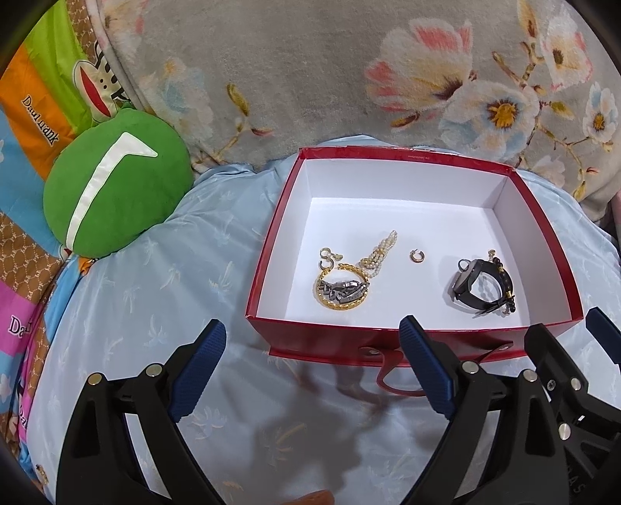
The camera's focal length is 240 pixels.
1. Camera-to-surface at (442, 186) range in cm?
30.8
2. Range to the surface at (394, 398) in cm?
18.3
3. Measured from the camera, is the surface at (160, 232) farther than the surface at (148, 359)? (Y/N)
Y
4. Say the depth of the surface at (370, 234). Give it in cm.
31.2
